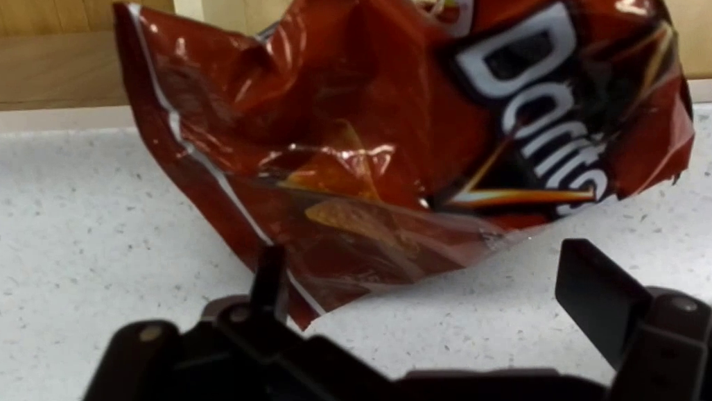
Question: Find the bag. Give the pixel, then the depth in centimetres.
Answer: <365, 134>, 13 cm

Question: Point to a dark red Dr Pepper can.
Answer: No dark red Dr Pepper can visible.

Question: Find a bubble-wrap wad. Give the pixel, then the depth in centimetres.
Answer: Not in frame.

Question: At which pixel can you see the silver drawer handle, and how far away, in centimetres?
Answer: Not visible.

